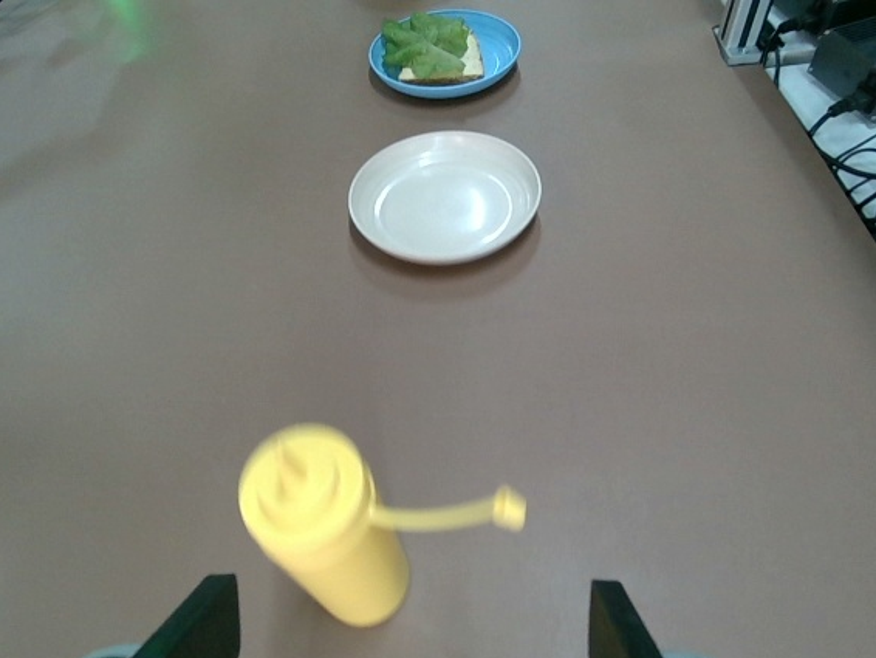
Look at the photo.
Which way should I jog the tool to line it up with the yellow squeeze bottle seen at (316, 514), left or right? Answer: left
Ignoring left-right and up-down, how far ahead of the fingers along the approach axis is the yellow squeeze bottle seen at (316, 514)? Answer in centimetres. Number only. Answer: 11.5
